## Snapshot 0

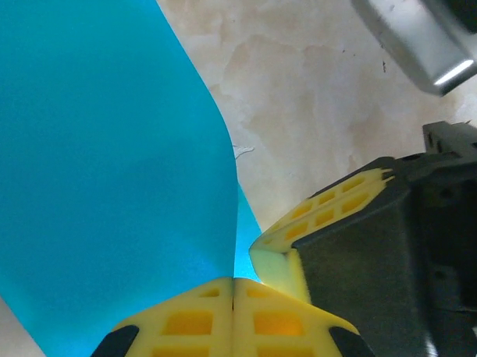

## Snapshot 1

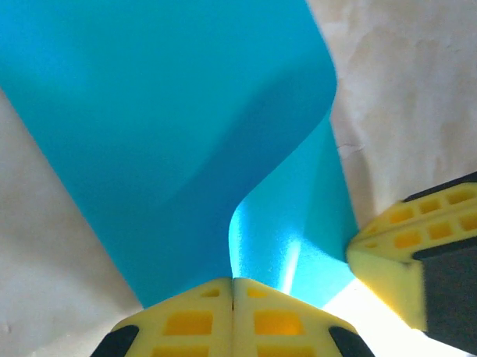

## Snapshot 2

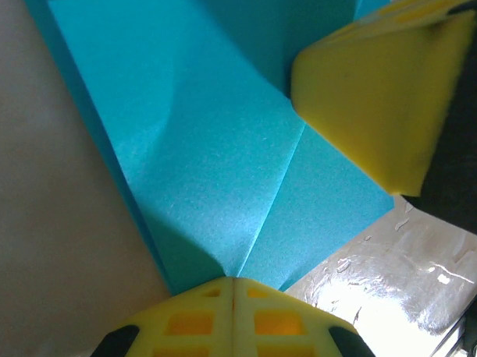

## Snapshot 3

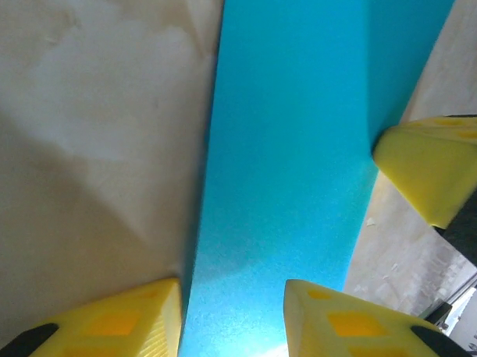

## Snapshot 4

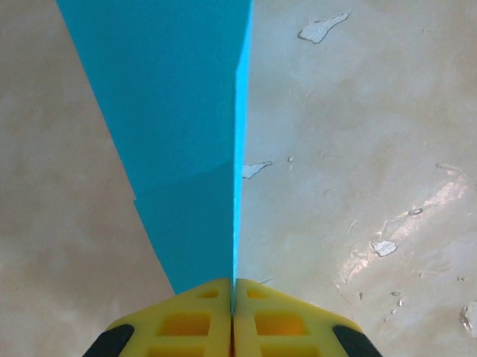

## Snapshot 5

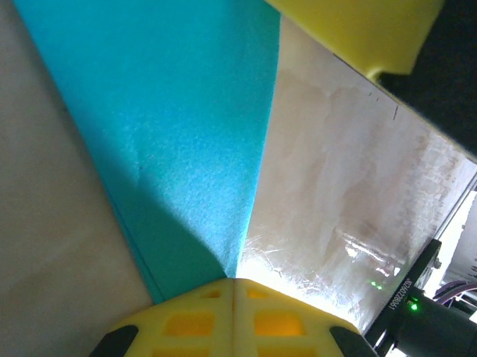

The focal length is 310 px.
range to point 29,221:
48 mm.
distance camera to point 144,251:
67 mm.
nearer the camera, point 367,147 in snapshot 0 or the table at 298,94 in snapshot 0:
The table at 298,94 in snapshot 0.
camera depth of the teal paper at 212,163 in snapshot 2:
76 mm.
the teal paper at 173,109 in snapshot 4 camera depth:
111 mm.
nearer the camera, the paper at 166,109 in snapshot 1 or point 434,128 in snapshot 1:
The paper at 166,109 in snapshot 1.
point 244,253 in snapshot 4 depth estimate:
114 mm.
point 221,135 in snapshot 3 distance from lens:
80 mm.
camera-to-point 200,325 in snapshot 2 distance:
73 mm.
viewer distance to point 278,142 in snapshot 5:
88 mm.
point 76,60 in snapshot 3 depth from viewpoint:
54 mm.
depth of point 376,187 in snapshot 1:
151 mm.
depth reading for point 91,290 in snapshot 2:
70 mm.
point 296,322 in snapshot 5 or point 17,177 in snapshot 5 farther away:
Point 296,322 in snapshot 5.
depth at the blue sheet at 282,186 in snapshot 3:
104 mm.
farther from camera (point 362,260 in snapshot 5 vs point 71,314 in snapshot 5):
Point 362,260 in snapshot 5.
